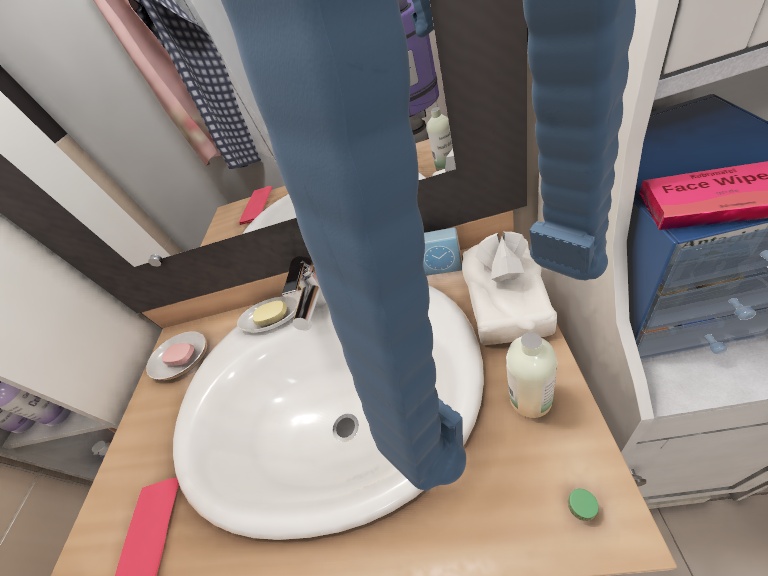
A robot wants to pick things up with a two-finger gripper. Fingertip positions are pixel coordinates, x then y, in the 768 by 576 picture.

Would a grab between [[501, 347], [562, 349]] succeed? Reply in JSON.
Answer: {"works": true}

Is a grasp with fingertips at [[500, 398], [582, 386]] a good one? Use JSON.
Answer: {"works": false, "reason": "misses"}

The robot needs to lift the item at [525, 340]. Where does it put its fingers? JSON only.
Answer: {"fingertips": [[494, 362], [572, 355]]}

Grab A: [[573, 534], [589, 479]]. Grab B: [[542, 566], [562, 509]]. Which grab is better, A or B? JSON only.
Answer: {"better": "A", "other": "finger_hits_object"}

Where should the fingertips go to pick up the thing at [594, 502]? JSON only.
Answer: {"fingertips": [[560, 489], [605, 524]]}

